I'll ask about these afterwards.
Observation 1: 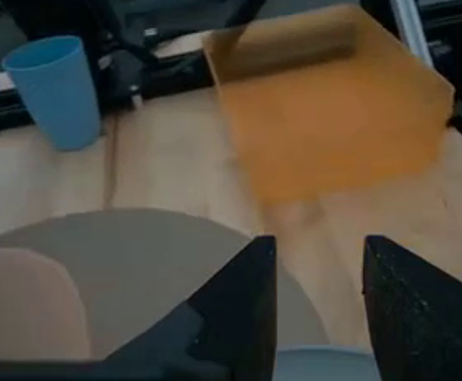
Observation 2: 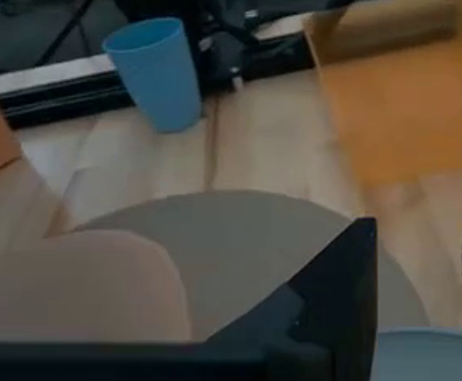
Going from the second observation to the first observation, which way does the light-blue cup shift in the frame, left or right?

left

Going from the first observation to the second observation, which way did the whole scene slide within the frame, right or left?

right

